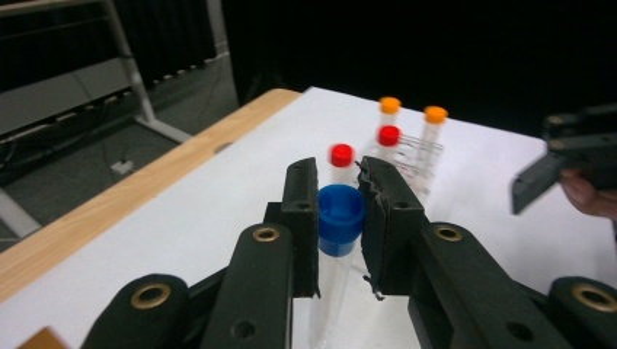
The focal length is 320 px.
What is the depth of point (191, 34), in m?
2.319
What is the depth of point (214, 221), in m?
0.376
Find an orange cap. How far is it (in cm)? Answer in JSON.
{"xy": [435, 114], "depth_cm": 32.9}
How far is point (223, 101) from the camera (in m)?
2.050
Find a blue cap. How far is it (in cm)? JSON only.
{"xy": [341, 199], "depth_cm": 9.5}
